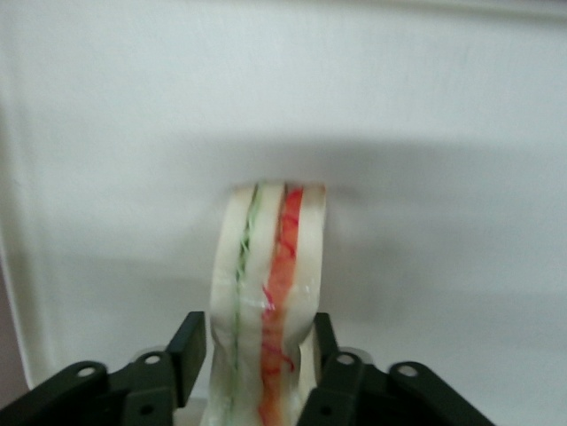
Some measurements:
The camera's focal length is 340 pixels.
Input: nearer the camera? the surface at <461, 377> or the surface at <312, 279>
Output: The surface at <312, 279> is nearer.
Input: Find the sandwich and give the pixel.
Output: <270, 284>
Input: For this image, is the camera closer to the surface at <550, 164> or not, when compared with the surface at <80, 335>?
Output: yes
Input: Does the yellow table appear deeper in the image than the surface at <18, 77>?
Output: This image doesn't seem to have a yellow table in it.
